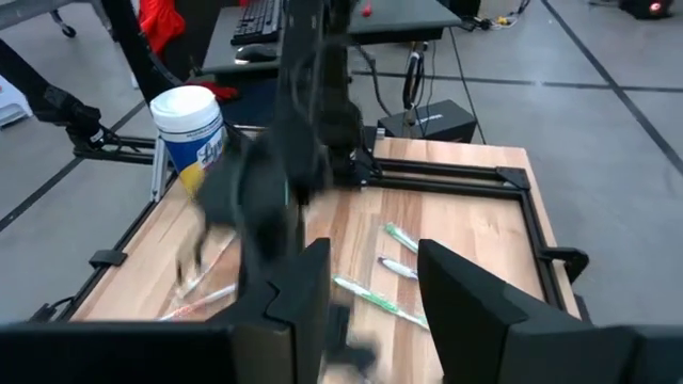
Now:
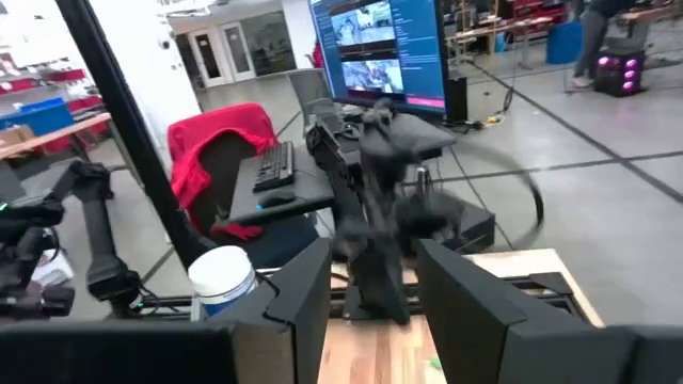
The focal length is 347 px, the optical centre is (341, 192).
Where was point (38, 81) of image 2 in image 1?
out of view
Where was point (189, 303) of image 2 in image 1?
[152, 146]
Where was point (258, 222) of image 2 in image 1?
[235, 79]
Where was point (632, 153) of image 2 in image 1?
[628, 82]
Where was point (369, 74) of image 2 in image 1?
out of view
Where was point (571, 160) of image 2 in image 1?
[568, 79]
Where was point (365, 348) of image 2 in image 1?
[326, 207]
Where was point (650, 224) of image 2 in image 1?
[617, 154]
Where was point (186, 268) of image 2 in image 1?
[149, 105]
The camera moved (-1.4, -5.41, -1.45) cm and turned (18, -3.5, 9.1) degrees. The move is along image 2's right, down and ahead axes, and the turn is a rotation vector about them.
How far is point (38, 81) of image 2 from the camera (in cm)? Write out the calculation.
In image 1: out of view, so can't triangulate
Estimated depth ≈ 428.3 cm
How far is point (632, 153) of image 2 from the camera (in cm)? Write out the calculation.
In image 1: (628, 82)
Lens distortion: small
Without the rotation = (628, 82) rotated by (-18, 3.5, -9.1) degrees = (632, 147)
Parallax in y = 147 - 153 = -6 px, too small to triangulate
Estimated depth ≈ 282.9 cm
